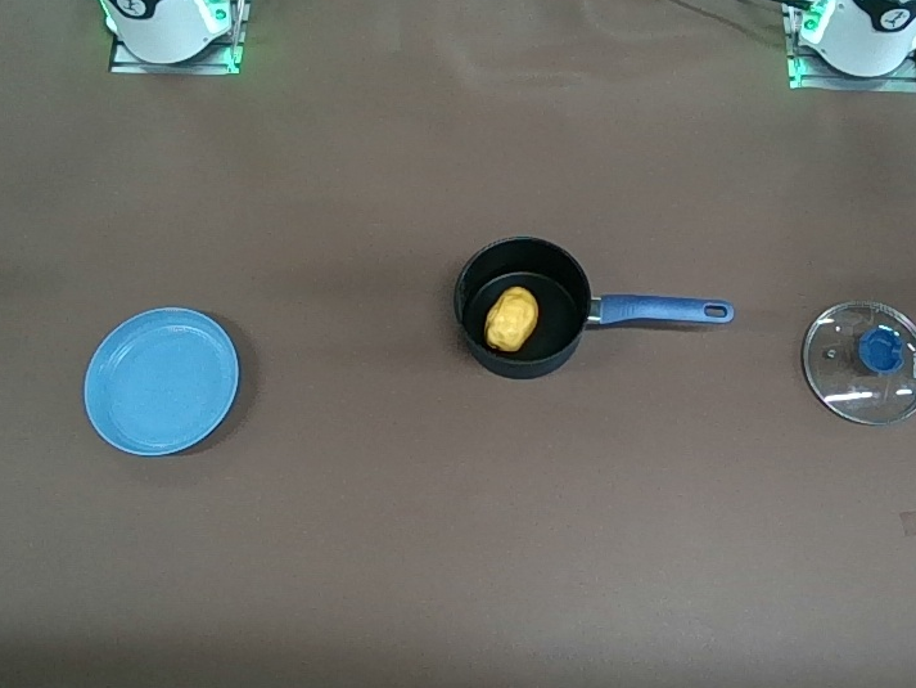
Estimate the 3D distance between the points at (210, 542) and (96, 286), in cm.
39.6
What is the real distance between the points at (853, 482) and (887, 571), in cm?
11.2
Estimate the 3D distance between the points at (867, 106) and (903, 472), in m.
0.546
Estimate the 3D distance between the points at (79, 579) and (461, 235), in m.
0.653
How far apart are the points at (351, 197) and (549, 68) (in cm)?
35.4
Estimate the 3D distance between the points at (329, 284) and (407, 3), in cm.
47.1
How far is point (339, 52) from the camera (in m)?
1.268
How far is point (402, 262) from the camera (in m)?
1.156
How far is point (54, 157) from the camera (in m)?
1.210
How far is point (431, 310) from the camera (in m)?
1.134
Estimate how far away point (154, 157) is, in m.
1.208
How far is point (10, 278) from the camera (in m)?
1.148
